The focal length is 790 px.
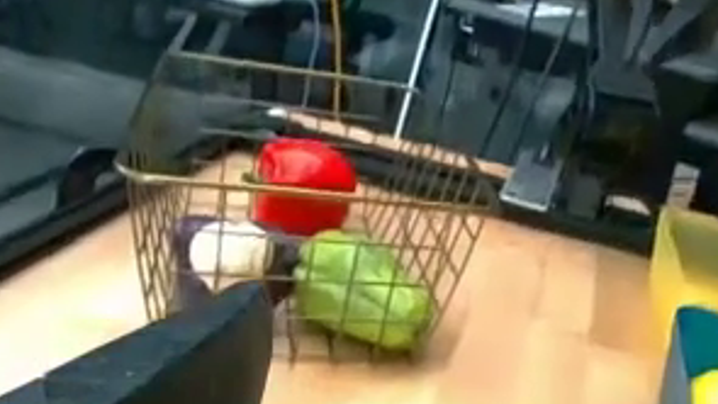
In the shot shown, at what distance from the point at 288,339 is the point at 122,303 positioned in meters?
0.110

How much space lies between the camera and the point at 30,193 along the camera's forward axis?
2.712 m

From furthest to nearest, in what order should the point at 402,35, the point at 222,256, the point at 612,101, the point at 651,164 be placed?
the point at 402,35
the point at 651,164
the point at 612,101
the point at 222,256

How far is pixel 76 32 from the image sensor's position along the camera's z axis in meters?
3.723

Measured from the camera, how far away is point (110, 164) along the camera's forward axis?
0.683m

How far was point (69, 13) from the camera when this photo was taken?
3.704 metres

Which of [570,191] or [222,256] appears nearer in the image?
[222,256]

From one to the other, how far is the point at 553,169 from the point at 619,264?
16.0cm

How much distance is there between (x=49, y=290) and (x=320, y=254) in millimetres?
176

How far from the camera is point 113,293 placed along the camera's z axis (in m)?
0.550

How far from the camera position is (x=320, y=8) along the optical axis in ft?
8.472

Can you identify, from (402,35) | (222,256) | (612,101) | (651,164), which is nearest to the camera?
(222,256)

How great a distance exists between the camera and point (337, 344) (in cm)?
52.4

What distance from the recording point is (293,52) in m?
2.629

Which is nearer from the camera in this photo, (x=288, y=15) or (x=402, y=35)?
(x=288, y=15)

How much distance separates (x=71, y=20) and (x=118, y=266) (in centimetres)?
342.1

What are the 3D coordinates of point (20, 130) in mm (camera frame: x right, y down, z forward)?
(-1268, -278, 3234)

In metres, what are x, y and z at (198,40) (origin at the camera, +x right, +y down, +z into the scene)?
(-0.579, -0.602, 3.037)

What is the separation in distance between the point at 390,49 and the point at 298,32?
2.728 feet

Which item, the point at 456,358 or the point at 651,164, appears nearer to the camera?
the point at 456,358

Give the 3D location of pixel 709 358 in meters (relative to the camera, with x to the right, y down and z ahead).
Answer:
(0.234, 0.105, 0.499)

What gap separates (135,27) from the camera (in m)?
3.620

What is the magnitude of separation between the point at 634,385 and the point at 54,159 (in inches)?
110.97
